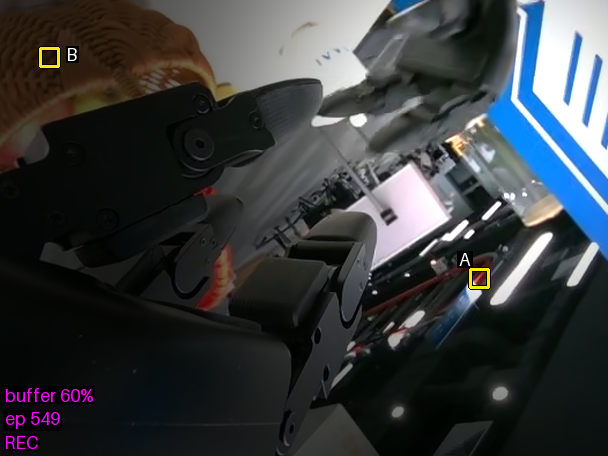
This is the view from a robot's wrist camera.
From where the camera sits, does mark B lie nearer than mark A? yes
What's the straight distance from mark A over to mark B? 4.97 m
